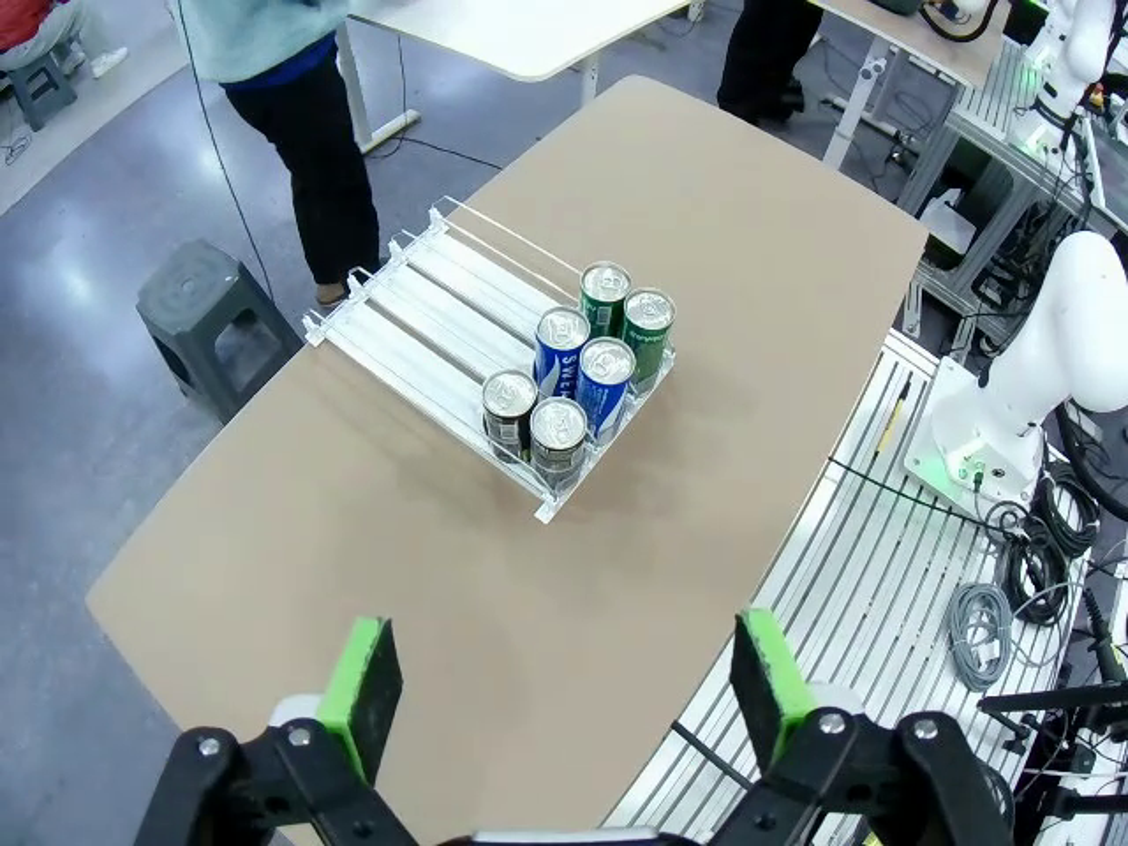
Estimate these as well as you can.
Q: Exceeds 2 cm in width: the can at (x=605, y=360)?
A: Yes.
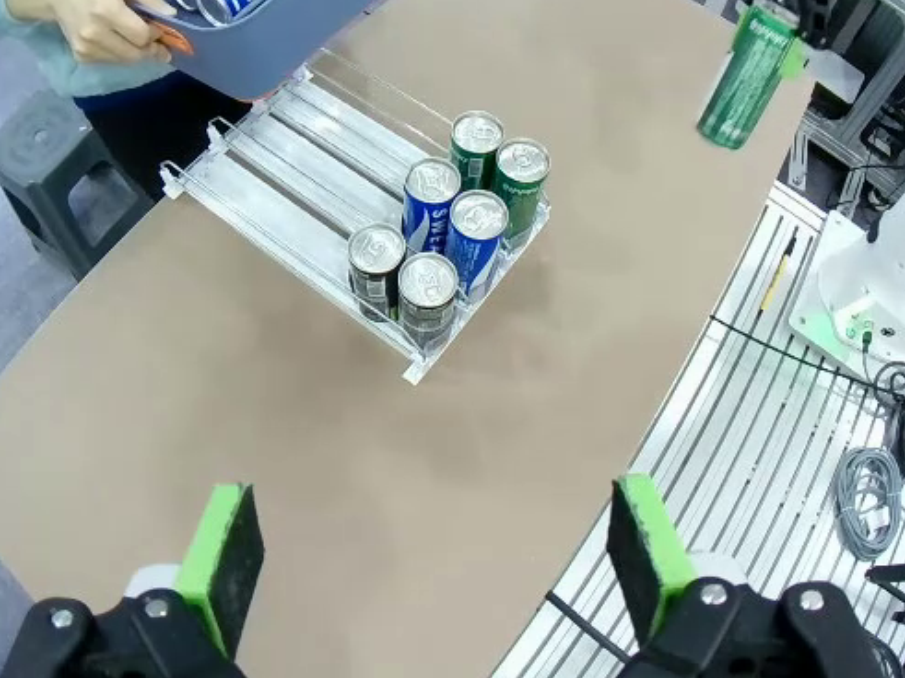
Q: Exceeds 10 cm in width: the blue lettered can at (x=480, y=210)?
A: No.
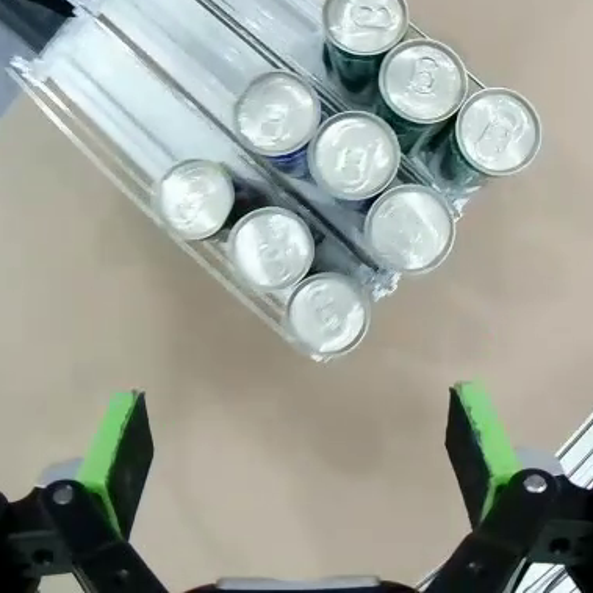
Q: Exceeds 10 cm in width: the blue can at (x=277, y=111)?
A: No.
